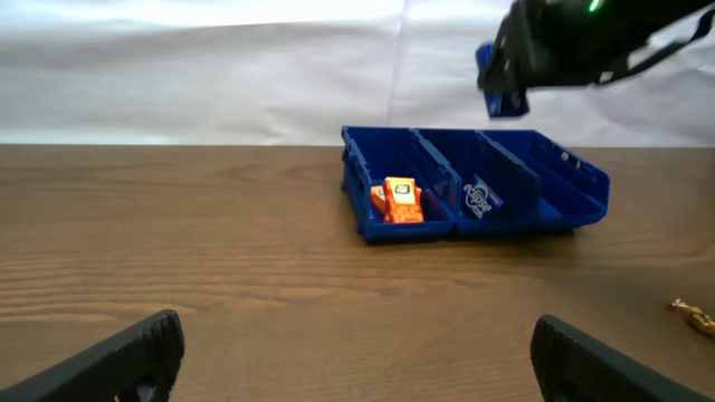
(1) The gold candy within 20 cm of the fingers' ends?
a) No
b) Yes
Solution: a)
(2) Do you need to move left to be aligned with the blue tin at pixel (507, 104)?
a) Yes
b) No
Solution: b)
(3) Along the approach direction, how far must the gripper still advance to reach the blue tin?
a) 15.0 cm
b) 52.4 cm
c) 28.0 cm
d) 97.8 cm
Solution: c)
